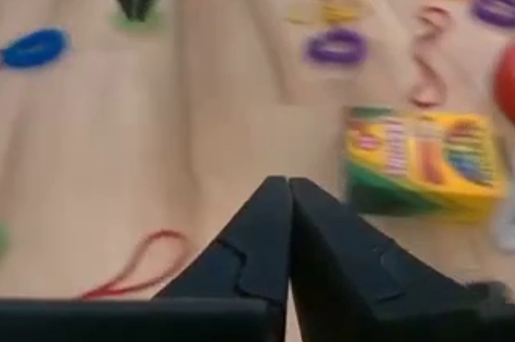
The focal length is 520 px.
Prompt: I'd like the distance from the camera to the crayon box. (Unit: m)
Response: 0.321 metres

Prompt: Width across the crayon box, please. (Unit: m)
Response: 0.097 metres

